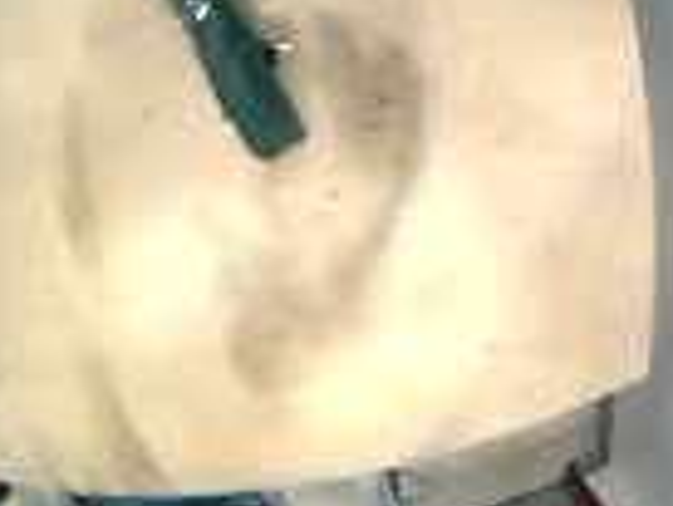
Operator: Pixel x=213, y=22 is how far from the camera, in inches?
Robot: roughly 7.1 in
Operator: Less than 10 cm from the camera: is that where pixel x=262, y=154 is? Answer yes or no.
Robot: no
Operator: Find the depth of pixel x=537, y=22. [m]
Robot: roughly 0.203 m
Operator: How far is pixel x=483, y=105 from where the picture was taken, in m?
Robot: roughly 0.223 m
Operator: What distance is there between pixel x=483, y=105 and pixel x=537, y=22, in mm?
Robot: roughly 77 mm
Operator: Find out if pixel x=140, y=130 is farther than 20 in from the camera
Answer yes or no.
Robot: no
